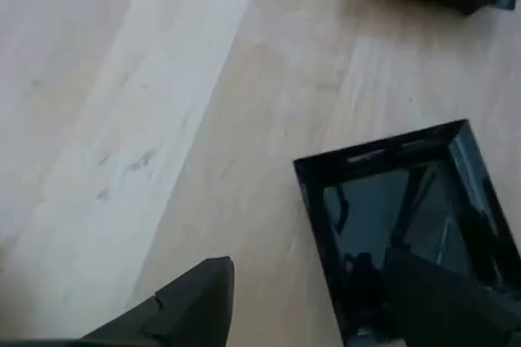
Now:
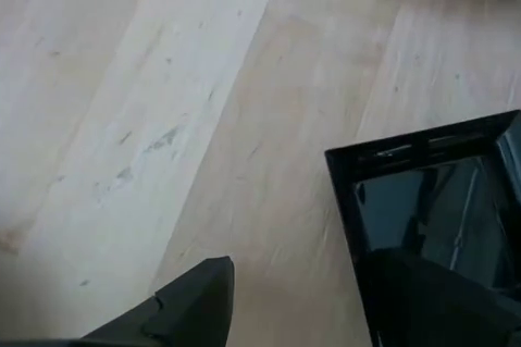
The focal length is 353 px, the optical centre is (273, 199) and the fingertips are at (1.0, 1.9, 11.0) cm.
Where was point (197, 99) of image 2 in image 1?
[171, 123]
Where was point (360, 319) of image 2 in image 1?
[329, 315]
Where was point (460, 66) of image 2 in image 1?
[413, 91]
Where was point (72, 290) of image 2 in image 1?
[53, 306]
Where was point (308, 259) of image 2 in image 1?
[278, 263]
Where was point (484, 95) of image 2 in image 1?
[435, 116]
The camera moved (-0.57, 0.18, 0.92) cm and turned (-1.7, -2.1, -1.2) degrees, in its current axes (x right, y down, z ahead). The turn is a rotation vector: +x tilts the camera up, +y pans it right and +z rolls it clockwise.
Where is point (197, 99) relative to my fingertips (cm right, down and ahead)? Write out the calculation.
Match in image 1: (171, 123)
Lens distortion: small
Without the rotation = (171, 123) rotated by (1.7, 2.1, 1.2) degrees = (186, 111)
Disparity in y = 111 - 99 = 12 px
Pixels from centre = 111 - 199 = -88 px
Depth = (focal length * move down - pixels from centre * move ahead) / disparity = (353 * 0.18 - (-88) * 0.92) / 12 = (63.54 - (-80.96)) / 12 = 144.5 / 12 = 12.0 cm
Right of the camera = (x - centre x) * depth / focal length = (197 - 273) * 12.0 / 353 = -2.6 cm
Down from the camera = (y - centre y) * depth / focal length = (99 - 199) * 12.0 / 353 = -3.4 cm
Offset = (right, down, depth) - fingertips = (-2.6, -3.4, 12.0) - (1.0, 1.9, 11.0) = (-3.6, -5.3, 1.0) cm
Between the fingers? no
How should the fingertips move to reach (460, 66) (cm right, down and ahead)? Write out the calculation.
Match in image 1: (413, 91)
Lens distortion: small
Without the rotation = (413, 91) rotated by (1.7, 2.1, 1.2) degrees = (432, 81)
Disparity in x = 432 - 460 = -28 px
Pixels from centre = 432 - 273 = 159 px
Depth = (focal length * move right - pixels from centre * move ahead) / disparity = (353 * (-0.57) - 159 * 0.92) / (-28) = (-201.21 - 146.28) / (-28) = -347.49 / (-28) = 12.4 cm
Right of the camera = (x - centre x) * depth / focal length = (460 - 273) * 12.4 / 353 = 6.6 cm
Down from the camera = (y - centre y) * depth / focal length = (66 - 199) * 12.4 / 353 = -4.7 cm
Offset = (right, down, depth) - fingertips = (6.6, -4.7, 12.4) - (1.0, 1.9, 11.0) = (5.6, -6.6, 1.4) cm
Between the fingers? no
